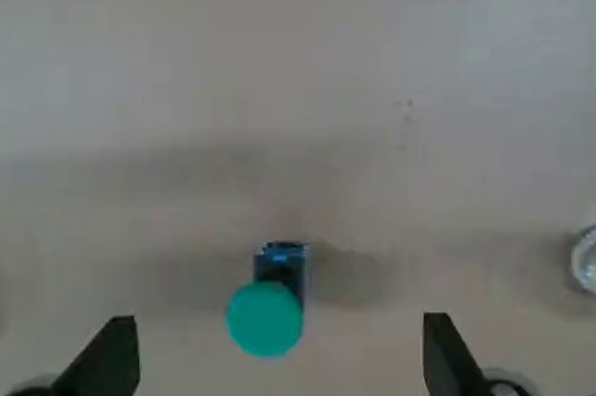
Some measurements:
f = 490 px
Input: The green button less wide than 2 cm? Write 1 for yes and 0 for no.
Output: 0
